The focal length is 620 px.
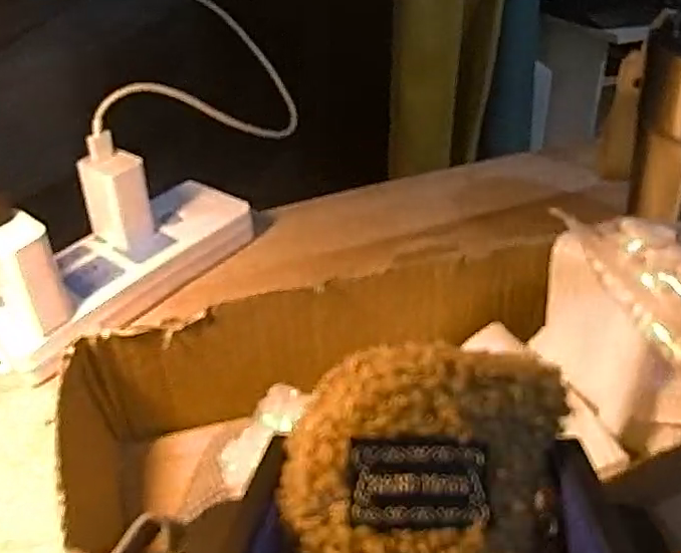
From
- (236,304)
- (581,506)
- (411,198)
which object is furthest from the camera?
(411,198)

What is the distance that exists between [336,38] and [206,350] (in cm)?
76.8

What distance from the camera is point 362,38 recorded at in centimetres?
94.5

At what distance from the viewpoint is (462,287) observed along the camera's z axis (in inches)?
11.39

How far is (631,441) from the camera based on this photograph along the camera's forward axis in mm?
226

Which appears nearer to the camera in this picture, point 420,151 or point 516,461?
point 516,461

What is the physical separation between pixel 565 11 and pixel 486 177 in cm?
81.7

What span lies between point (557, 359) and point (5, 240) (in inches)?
11.08

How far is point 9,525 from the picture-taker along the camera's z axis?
246 millimetres

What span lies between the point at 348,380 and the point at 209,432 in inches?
7.47

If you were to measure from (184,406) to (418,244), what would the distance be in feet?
0.686

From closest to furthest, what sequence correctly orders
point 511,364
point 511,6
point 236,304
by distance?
point 511,364 < point 236,304 < point 511,6

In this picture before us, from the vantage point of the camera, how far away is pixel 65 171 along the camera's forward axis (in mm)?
616

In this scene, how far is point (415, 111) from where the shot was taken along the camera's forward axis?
3.022ft

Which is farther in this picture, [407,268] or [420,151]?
[420,151]

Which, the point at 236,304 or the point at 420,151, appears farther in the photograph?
the point at 420,151

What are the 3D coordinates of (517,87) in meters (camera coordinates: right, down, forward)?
(0.303, -0.334, 1.010)

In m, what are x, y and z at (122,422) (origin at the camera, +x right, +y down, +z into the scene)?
(-0.104, 0.067, 0.271)

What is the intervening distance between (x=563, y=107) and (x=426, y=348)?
1.168 m

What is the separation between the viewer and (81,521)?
7.54 inches

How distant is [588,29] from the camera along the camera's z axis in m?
1.015

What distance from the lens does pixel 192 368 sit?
0.269 meters

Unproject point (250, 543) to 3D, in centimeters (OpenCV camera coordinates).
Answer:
(-1.4, 4.0, 8.6)
